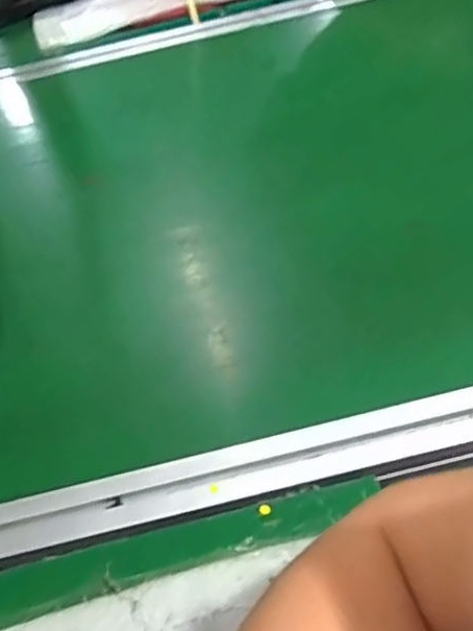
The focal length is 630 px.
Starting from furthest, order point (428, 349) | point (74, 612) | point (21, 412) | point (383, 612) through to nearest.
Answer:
point (428, 349)
point (21, 412)
point (74, 612)
point (383, 612)

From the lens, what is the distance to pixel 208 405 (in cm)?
62.3

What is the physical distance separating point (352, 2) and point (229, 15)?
0.557 feet

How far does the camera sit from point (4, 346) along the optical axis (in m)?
0.564

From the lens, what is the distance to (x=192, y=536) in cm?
40.9

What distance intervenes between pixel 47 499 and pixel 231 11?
732mm

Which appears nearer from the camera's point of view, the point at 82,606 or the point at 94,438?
the point at 82,606

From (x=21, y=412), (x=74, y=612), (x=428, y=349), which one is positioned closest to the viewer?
(x=74, y=612)

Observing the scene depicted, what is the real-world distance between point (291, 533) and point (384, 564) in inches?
6.01

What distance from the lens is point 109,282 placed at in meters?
0.630

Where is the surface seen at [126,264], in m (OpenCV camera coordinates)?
(-0.112, -0.052, 0.640)

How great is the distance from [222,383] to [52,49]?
0.552 m

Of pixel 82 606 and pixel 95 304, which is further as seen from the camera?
pixel 95 304

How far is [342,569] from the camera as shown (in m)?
0.255

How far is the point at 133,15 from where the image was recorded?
2.940ft

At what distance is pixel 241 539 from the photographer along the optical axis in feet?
1.331

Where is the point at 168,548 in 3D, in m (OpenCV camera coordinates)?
(-0.044, 0.150, 0.405)

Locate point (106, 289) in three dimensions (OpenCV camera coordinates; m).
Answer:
(-0.129, -0.026, 0.627)

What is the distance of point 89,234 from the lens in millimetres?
639

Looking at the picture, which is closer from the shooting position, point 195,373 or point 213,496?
point 213,496

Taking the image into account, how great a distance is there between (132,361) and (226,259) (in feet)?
0.487

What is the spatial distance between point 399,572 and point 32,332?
0.421 meters

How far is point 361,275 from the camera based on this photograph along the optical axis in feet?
2.080
